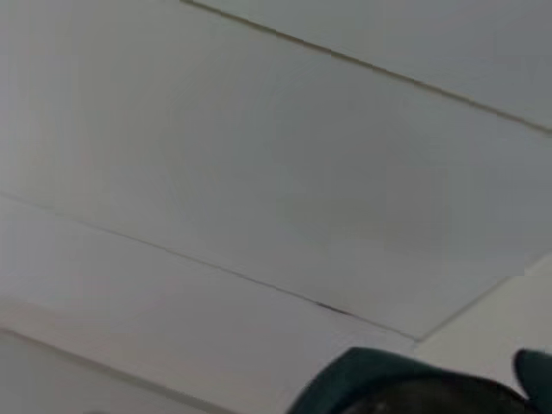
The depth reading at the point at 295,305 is 66.6 centimetres.
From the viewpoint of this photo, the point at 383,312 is 61.7 centimetres away.
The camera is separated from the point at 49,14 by 39.5 centimetres.
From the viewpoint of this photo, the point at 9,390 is 114.2 centimetres away.
